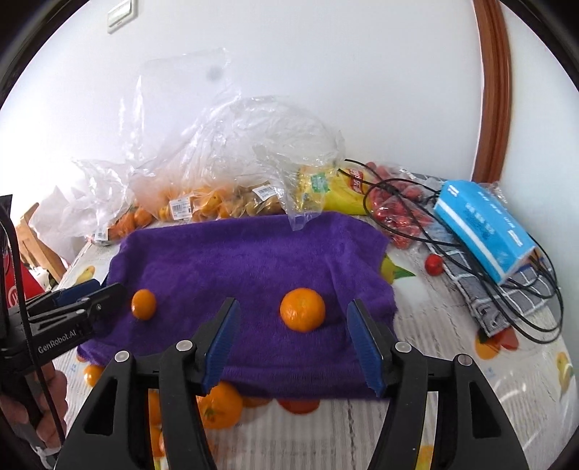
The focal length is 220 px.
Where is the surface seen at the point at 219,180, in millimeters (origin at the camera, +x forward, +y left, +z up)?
(329, 118, 104)

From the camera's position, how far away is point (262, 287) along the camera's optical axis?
0.810 ft

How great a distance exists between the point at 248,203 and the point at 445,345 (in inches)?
12.99

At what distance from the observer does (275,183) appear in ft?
0.89

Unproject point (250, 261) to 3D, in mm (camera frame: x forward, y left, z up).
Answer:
(281, 55, -20)

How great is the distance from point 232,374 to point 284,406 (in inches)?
2.12

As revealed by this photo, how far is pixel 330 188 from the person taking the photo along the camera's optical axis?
0.33m

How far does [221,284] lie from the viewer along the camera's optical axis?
0.833ft

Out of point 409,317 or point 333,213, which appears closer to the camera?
point 409,317

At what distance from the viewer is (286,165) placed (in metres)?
0.29

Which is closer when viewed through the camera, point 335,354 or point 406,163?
point 335,354

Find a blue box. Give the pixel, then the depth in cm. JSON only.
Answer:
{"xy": [485, 231], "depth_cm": 20.2}

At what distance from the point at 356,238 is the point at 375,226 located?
2.92 inches

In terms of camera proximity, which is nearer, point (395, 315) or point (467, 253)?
point (395, 315)

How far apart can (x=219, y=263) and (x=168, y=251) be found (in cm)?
9.6

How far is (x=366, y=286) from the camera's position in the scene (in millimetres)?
193

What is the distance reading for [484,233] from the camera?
204mm

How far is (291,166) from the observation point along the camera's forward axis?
287 mm

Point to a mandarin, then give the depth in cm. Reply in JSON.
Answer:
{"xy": [303, 310], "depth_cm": 18.8}
